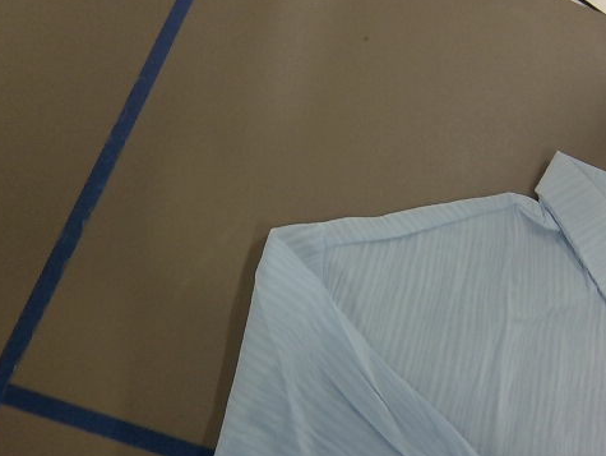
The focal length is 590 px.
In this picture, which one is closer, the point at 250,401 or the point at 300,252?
the point at 250,401

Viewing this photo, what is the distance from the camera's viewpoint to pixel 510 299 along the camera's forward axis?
37.5 cm

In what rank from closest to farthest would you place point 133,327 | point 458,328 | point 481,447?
point 133,327, point 481,447, point 458,328

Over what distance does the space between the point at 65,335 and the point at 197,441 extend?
0.087 meters

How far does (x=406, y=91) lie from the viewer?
40.9 centimetres

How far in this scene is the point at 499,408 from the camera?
34.9 centimetres

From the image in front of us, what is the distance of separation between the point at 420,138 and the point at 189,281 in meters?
0.181

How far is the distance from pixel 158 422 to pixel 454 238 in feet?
0.689

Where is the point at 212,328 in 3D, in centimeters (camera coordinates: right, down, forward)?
(-5.0, 5.5, 32.3)

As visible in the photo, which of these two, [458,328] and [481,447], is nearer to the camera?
[481,447]

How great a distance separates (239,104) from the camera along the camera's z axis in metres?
0.374

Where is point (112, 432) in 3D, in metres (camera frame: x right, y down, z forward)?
(-0.095, 0.102, 0.294)

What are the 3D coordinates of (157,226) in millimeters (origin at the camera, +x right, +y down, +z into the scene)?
(-82, -1, 334)

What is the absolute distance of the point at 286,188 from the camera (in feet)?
1.189

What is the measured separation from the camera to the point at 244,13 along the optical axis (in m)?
0.397

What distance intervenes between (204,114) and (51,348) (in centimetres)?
16.0

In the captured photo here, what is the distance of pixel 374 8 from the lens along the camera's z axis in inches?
16.74

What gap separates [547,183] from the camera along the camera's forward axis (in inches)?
16.13

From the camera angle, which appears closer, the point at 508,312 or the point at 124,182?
the point at 124,182

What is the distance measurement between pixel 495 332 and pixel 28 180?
0.939 feet

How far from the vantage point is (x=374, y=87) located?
1.323ft

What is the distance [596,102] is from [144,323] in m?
0.364

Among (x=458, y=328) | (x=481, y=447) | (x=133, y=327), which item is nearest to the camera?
(x=133, y=327)
